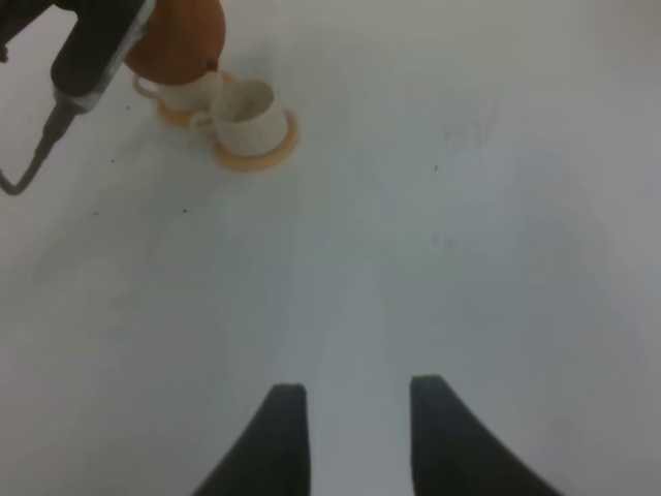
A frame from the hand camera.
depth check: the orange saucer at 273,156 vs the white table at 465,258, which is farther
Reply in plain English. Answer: The orange saucer, by depth.
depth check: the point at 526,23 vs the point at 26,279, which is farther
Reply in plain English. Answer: The point at 526,23, by depth.
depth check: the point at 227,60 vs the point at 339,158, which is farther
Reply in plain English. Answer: The point at 227,60, by depth.
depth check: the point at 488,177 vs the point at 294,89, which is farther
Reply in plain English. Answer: The point at 294,89, by depth.
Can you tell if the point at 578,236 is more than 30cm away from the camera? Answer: Yes
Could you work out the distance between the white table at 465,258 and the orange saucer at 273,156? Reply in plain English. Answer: Straight line: 16.7cm.
